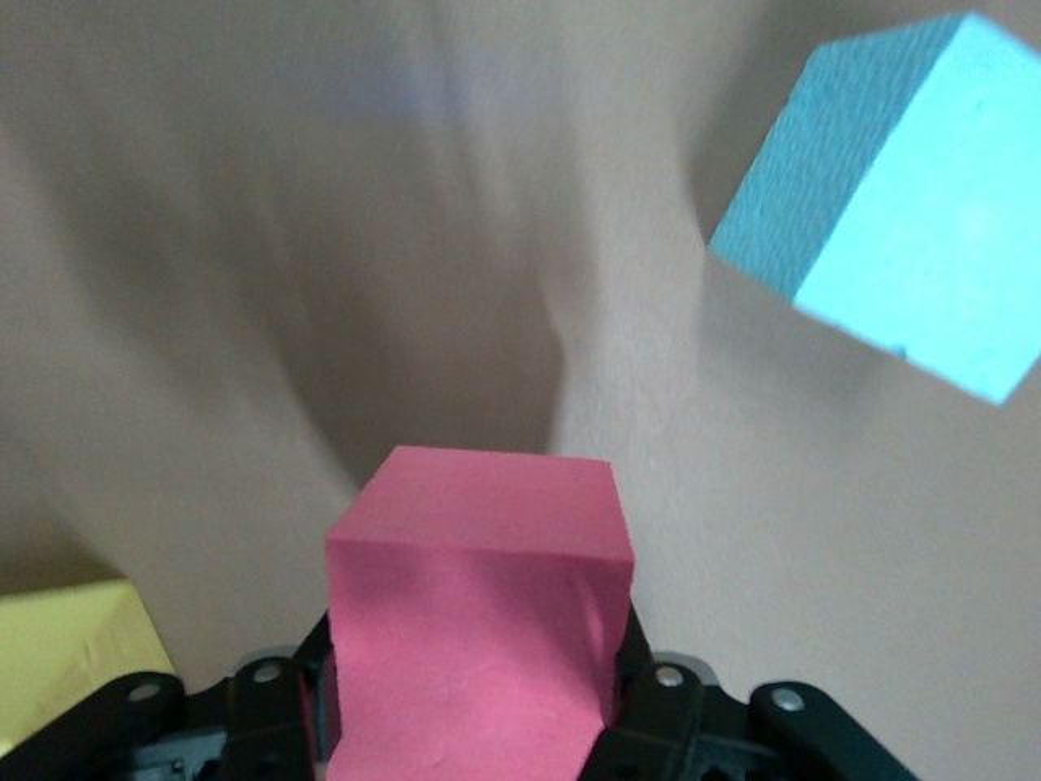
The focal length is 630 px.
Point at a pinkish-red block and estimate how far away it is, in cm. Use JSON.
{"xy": [482, 565], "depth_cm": 11.8}
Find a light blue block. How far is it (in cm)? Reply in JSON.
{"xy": [884, 210], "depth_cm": 12.6}
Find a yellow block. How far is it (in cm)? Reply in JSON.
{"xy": [70, 641], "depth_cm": 19.4}
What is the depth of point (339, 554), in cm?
11.8
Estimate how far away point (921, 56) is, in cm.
12.1
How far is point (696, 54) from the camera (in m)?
0.165
